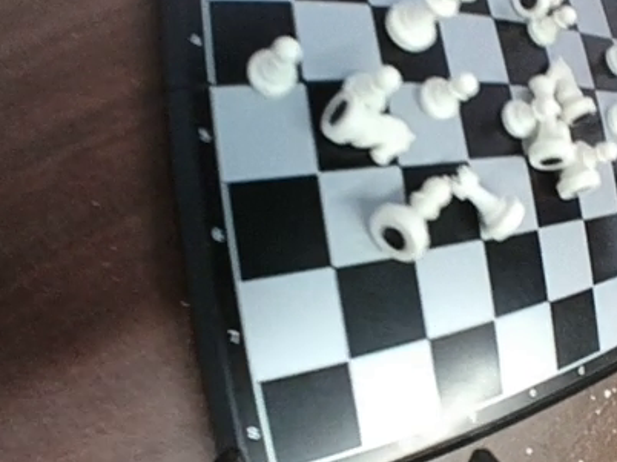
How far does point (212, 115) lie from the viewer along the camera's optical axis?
162 millimetres

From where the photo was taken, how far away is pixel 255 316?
160 mm

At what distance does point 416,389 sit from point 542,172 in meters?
0.108

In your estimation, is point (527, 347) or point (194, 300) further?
point (527, 347)

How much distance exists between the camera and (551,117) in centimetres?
19.6

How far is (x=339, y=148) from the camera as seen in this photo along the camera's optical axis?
0.175 metres

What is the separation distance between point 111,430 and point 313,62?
144 mm

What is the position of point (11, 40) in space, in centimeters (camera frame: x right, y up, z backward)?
(-10.7, 6.5, -15.5)

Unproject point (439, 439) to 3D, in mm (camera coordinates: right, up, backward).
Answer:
(47, -78, -177)

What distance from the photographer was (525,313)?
7.71 inches

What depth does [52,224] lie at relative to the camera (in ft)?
0.512

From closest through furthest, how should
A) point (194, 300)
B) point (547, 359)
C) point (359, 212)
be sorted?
point (194, 300) → point (359, 212) → point (547, 359)

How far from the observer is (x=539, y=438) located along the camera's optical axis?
0.703ft

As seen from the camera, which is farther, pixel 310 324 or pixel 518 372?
pixel 518 372

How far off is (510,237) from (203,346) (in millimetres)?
125

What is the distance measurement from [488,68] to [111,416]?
19.8cm

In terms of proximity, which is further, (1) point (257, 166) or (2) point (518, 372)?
(2) point (518, 372)

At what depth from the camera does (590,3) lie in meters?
0.238

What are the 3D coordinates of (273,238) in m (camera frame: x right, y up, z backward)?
(-0.011, -0.002, -0.164)

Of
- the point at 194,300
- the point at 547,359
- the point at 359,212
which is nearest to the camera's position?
the point at 194,300

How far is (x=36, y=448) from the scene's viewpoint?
146mm

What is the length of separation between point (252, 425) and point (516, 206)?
12.5 centimetres

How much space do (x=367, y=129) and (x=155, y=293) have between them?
88 millimetres
